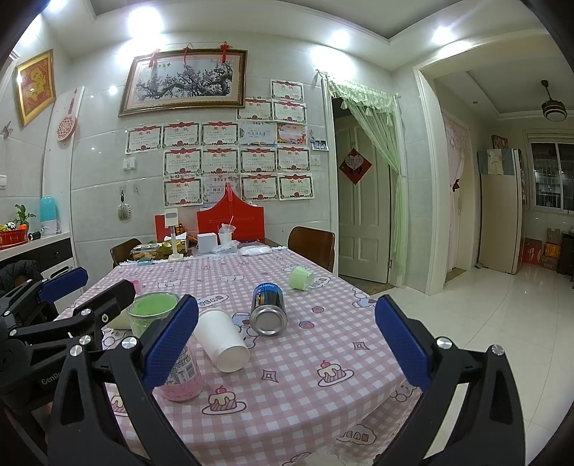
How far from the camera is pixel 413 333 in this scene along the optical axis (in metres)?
0.075

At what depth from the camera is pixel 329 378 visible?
25.1 centimetres

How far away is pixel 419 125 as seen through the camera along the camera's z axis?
1.748m

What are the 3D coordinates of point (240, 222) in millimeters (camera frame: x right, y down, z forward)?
(-270, -72, 1314)

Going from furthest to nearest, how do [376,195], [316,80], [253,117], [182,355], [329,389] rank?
1. [376,195]
2. [316,80]
3. [253,117]
4. [329,389]
5. [182,355]

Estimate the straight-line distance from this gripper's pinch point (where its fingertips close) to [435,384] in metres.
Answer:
0.096

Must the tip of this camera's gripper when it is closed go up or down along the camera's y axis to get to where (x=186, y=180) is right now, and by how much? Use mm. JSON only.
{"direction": "up", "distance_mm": 404}

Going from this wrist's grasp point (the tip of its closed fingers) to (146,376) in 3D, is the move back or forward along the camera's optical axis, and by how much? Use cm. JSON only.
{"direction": "back", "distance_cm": 7.1}

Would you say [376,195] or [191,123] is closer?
[191,123]

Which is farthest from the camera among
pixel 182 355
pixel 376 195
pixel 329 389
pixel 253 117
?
pixel 376 195

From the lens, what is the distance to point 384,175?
85.33 inches

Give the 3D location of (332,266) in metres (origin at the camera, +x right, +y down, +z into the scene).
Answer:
(0.226, 0.154, 1.042)

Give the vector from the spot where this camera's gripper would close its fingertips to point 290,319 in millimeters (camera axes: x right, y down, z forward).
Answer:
(9, 135, 297)

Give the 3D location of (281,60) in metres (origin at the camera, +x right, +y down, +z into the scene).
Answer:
(-0.036, -1.484, 1.457)

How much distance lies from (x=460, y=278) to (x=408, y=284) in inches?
34.11

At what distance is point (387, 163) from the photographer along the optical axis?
2113mm

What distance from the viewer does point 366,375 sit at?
0.806 feet

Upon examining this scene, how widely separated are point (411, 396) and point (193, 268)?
31.21 inches

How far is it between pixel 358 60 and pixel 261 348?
257.5cm

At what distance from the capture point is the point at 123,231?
4.076ft

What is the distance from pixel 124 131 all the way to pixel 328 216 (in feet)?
5.651

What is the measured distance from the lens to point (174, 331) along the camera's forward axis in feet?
0.275

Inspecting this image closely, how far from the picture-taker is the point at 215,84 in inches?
51.58

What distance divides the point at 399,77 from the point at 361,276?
240.8 centimetres

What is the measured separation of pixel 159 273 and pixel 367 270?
2.283 metres

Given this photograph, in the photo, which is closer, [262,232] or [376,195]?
[262,232]

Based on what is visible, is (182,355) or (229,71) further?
(229,71)
